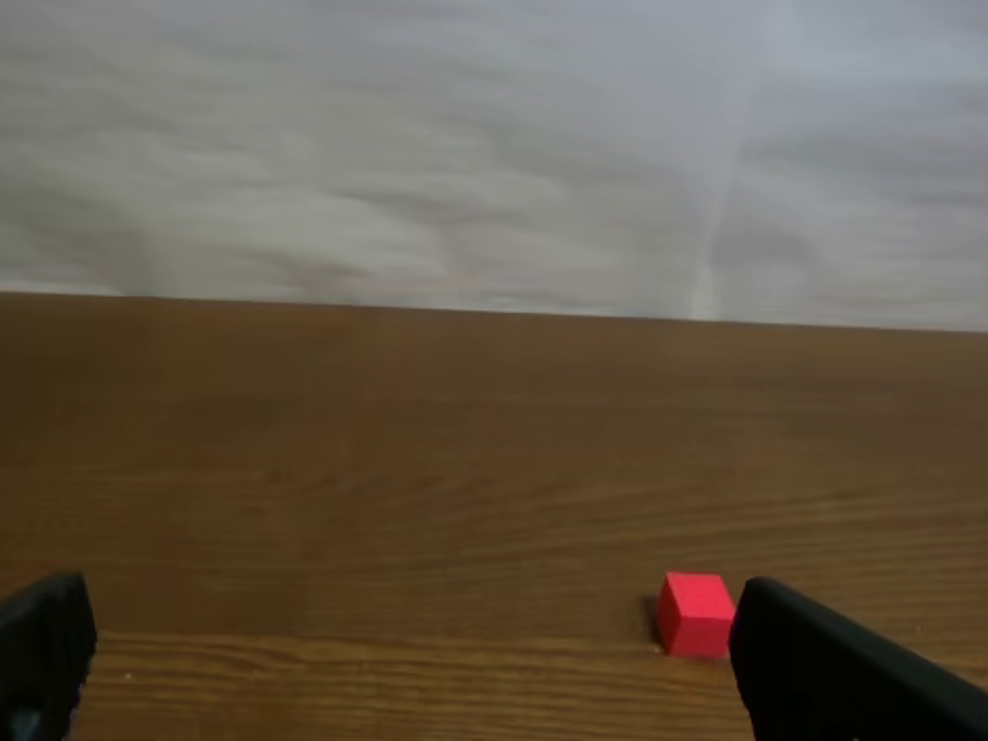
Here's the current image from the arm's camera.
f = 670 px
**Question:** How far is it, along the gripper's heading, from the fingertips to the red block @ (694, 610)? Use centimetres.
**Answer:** 15 cm

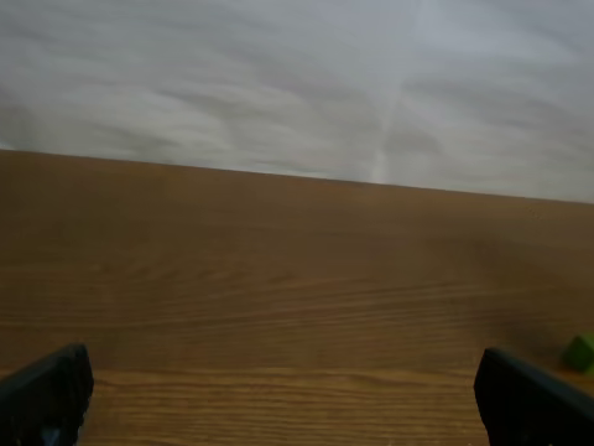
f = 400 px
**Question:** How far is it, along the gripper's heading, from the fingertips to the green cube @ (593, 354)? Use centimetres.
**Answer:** 20 cm

